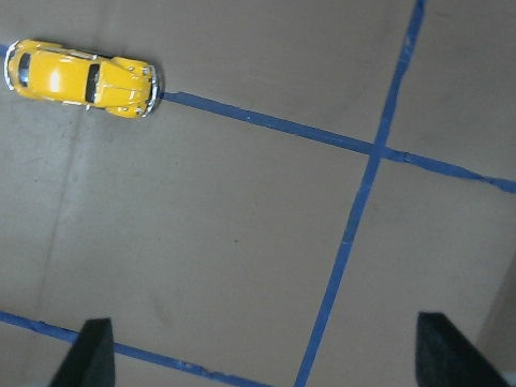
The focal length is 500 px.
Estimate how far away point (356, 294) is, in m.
0.444
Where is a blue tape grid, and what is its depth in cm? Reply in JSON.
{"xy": [376, 150], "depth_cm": 42.3}
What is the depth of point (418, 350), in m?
0.146
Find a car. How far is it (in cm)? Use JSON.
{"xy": [42, 70], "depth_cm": 38.7}
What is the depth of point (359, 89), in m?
0.415
